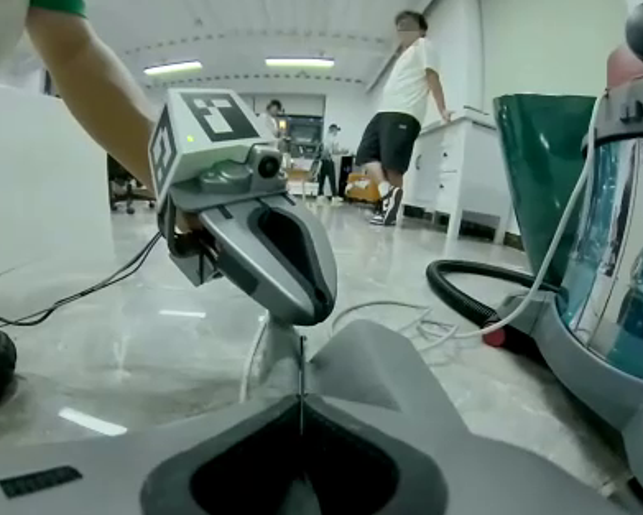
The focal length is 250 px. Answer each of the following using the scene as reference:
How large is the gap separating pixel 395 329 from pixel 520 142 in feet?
2.508

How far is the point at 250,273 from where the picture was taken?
15.5 cm

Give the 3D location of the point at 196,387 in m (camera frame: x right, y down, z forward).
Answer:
(-0.133, 0.139, 0.227)

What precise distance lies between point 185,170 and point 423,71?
193.2cm

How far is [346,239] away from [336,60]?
4631 mm

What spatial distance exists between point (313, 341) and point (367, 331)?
0.123 metres

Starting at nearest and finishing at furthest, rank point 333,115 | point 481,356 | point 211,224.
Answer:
1. point 211,224
2. point 481,356
3. point 333,115

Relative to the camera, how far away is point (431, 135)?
66.50 inches

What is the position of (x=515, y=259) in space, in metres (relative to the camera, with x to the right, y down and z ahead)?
(0.977, -0.003, 1.094)

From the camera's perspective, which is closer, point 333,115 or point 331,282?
point 331,282

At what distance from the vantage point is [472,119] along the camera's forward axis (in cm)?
128.0

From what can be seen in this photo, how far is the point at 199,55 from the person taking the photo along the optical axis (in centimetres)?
365.7

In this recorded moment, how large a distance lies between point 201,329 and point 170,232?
20.7cm

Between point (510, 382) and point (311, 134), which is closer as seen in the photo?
point (510, 382)

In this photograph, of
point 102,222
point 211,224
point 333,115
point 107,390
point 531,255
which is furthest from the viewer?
point 333,115

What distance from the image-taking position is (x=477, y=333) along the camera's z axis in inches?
12.07

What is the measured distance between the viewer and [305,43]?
3.582 m

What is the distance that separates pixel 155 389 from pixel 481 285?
76.9 centimetres

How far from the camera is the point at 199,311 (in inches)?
14.99

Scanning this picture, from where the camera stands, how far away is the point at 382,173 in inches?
67.93

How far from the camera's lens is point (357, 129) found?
5029 millimetres

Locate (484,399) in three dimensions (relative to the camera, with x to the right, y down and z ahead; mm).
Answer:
(197, 165, 244)

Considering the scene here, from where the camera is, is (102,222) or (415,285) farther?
(102,222)
